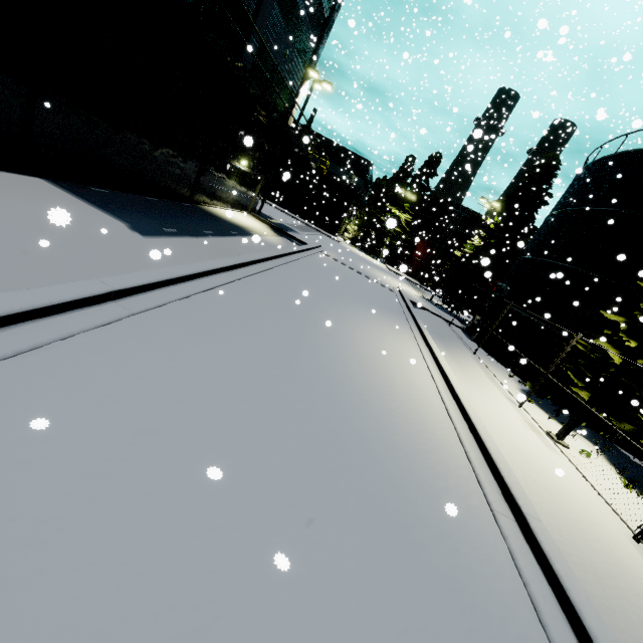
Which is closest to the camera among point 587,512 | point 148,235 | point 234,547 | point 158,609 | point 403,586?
point 158,609

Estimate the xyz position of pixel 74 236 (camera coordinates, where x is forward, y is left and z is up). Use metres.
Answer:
(6.72, 5.16, 1.78)

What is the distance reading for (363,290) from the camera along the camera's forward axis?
18234mm

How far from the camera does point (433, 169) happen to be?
4559 cm

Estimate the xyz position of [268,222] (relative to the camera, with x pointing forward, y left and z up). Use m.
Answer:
(23.22, 3.81, 7.15)

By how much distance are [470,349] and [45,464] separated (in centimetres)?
1765

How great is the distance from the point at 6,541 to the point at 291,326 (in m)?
6.24

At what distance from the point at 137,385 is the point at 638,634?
7.37m

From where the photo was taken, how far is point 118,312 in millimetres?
4871

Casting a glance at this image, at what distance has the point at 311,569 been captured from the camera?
2949mm

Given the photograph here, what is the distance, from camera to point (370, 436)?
5.36 meters

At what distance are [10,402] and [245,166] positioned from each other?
1957cm

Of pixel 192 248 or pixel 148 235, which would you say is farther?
pixel 192 248

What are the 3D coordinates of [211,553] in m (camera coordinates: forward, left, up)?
(2.67, 0.91, -1.92)

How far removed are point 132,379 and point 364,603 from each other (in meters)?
3.43

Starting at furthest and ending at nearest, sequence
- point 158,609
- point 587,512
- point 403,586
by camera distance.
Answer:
1. point 587,512
2. point 403,586
3. point 158,609

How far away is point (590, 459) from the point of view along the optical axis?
9.95 metres

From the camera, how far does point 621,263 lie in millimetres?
14594

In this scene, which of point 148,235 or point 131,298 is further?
point 148,235

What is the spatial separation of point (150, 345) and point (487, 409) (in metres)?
9.76

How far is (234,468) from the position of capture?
3504 millimetres

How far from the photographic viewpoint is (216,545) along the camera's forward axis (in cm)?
275

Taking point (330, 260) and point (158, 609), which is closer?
point (158, 609)
